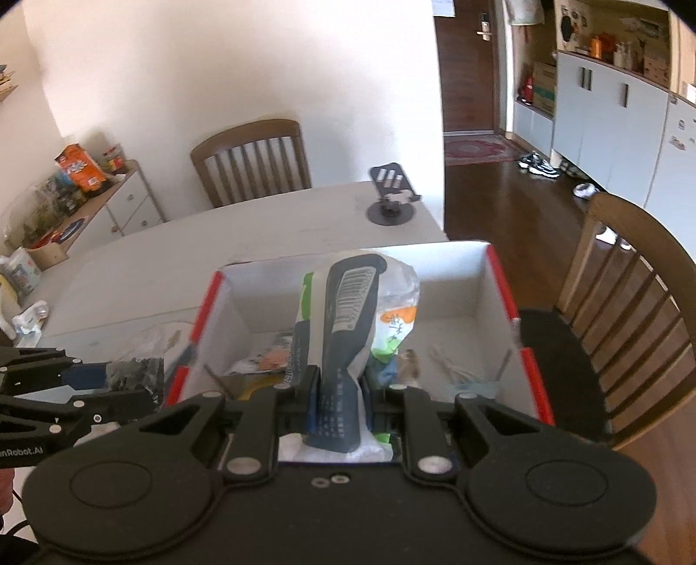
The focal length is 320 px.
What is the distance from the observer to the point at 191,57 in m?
0.853

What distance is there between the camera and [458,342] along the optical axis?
1.112 feet

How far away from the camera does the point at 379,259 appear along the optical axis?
0.446 feet

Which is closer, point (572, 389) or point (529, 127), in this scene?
point (572, 389)

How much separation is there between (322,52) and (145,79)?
68.9 cm

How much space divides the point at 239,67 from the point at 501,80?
241.2 cm

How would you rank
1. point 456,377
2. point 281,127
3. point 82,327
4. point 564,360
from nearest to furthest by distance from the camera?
point 456,377 → point 82,327 → point 564,360 → point 281,127

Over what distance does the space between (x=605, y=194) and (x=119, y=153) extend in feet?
5.365

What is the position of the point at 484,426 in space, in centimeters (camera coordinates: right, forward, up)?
(3.6, 7.0, -3.2)

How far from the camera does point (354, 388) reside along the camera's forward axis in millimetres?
109

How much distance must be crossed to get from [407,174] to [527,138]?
1.797 m

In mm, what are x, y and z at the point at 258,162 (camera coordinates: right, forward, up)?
(-328, 1193, 542)

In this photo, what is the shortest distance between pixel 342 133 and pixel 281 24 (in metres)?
0.506

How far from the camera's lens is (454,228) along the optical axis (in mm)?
1680

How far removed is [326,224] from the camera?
21.42 inches

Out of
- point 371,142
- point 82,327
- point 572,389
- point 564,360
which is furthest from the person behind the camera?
point 371,142

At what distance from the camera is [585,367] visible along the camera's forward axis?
56.9cm

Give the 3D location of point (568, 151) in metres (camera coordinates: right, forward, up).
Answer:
(1.613, 1.697, 1.035)

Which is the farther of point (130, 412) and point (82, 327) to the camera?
point (82, 327)

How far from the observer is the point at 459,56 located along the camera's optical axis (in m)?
2.060

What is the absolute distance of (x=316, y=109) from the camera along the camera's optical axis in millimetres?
1079

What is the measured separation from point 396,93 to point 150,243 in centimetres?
99.6

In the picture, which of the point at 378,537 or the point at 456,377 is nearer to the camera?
the point at 378,537
